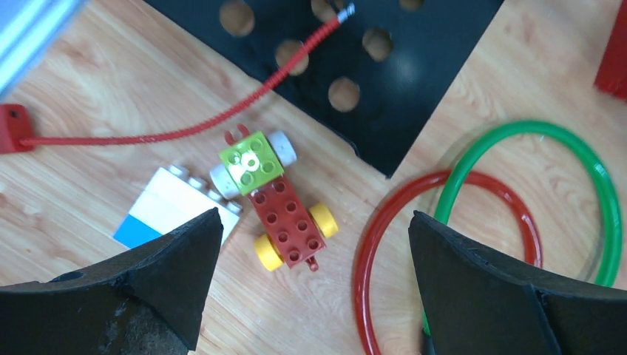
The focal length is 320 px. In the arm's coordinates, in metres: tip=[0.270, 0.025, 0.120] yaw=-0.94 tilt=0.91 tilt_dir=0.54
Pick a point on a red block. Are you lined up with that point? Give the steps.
Red block: at (16, 129)
Going straight down, the gripper lands at: (301, 206)
Error right in the picture ≈ -0.195 m
Error up in the picture ≈ 0.050 m
Picture right, in the arm's axes = (cos(yaw), sin(yaw)) = (cos(-0.94), sin(-0.94)) = (0.590, -0.808)
Picture up, in the arm's axes = (-sin(yaw), cos(yaw)) = (0.808, 0.590)
Move = error right × picture right + error up × picture up = -0.195 × (0.590, -0.808) + 0.050 × (0.808, 0.590) = (-0.075, 0.187) m
Target = tip + move = (0.270, 0.025) + (-0.075, 0.187) = (0.195, 0.212) m
Distance to move = √((-0.075)² + 0.187²) = 0.201 m
Lined up (within 0.02 m)? 0.201 ≥ 0.02, so no
